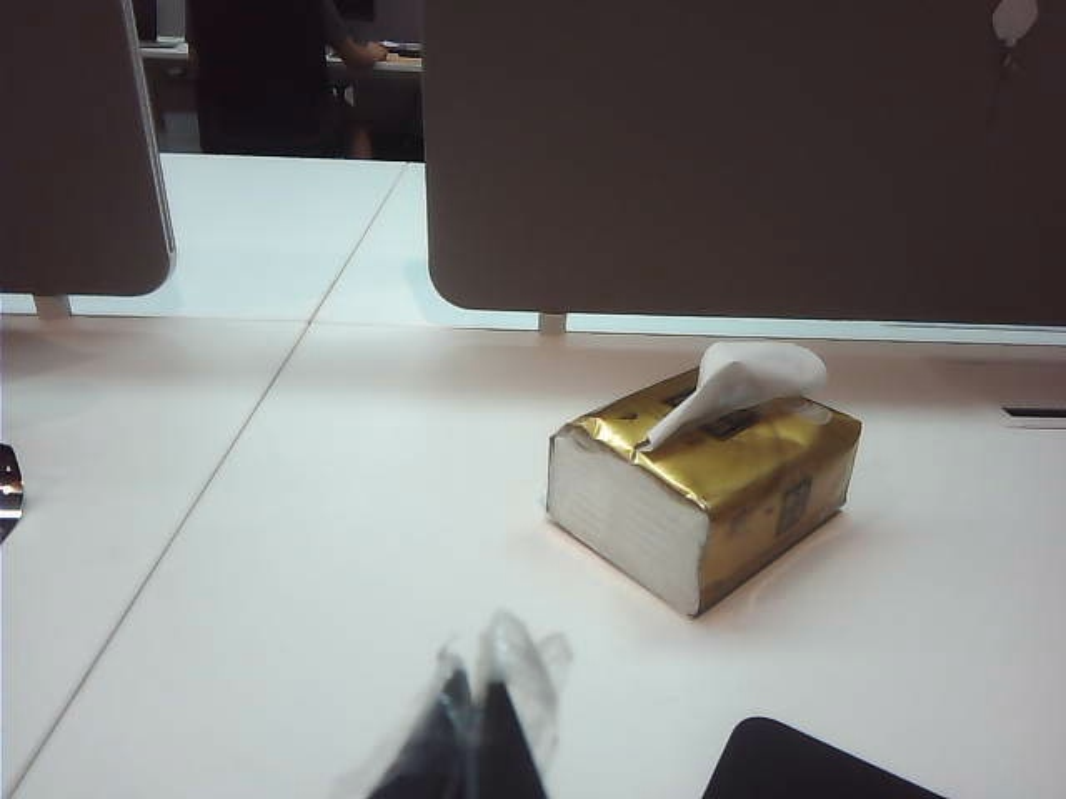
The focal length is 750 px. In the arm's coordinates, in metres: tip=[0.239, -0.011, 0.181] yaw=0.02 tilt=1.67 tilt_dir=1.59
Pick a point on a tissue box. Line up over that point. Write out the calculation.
Tissue box: pixel (707, 491)
Spot straight below the gripper: below the picture
Offset right in the picture ≈ 0.079 m
Offset up in the picture ≈ 0.213 m
Picture right, in the arm's axes = (cos(yaw), sin(yaw)) = (cos(0.02), sin(0.02)) = (1.000, 0.020)
Picture up, in the arm's axes = (-sin(yaw), cos(yaw)) = (-0.020, 1.000)
Move = offset right × picture right + offset up × picture up = 0.079 × (1.000, 0.020) + 0.213 × (-0.020, 1.000) = (0.075, 0.215) m
Target = tip + move = (0.239, -0.011) + (0.075, 0.215) = (0.314, 0.204) m
Distance to move = √(0.075² + 0.215²) = 0.228 m
Lined up already (within 0.02 m)? 0.228 ≥ 0.02, so no
